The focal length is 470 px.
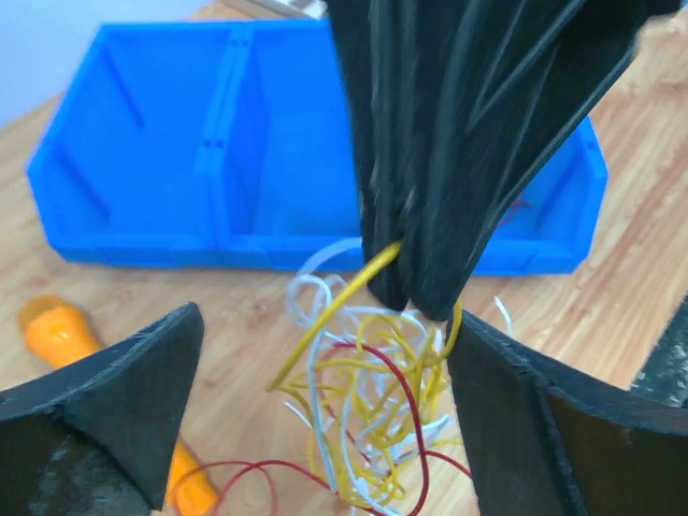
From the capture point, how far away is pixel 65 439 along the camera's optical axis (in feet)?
0.227

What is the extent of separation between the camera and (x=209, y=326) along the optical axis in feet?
1.347

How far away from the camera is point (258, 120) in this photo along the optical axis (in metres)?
0.477

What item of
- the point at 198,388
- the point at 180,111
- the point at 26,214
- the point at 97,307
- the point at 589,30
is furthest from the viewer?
the point at 180,111

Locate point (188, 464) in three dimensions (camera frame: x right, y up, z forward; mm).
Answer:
(-113, -150, 328)

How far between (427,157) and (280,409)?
33.1 centimetres

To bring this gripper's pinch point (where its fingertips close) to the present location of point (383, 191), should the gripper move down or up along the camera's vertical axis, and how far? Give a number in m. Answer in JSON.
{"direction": "up", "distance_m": 0.031}

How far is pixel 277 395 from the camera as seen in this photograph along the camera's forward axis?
14.90 inches

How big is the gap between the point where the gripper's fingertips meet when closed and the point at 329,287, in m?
0.277

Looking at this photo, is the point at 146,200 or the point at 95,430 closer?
the point at 95,430

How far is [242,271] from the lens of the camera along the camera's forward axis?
1.443 feet

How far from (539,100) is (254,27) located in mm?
428

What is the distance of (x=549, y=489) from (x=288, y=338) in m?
0.334

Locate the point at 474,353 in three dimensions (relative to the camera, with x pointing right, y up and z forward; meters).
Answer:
(0.034, -0.025, 0.122)

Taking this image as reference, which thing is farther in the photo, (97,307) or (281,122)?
(281,122)

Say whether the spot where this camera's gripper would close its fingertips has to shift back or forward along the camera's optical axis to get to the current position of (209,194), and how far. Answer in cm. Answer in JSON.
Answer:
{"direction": "forward", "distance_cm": 21.8}

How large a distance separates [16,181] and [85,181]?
15.1 centimetres

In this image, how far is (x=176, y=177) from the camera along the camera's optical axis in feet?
1.641

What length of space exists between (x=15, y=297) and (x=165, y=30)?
0.993 ft

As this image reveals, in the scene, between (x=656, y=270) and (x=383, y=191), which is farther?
(x=656, y=270)

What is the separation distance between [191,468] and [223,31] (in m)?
0.405

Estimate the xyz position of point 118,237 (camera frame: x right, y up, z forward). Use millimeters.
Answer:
(-197, 18, 396)

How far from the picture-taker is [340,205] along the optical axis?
476 millimetres

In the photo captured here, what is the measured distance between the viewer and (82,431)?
0.074 meters

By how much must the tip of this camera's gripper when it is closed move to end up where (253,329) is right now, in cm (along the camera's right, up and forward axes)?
(-7.4, -4.5, 26.0)

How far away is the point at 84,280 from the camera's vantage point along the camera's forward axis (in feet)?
1.435

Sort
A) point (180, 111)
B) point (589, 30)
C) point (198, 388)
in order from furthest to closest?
point (180, 111) → point (198, 388) → point (589, 30)
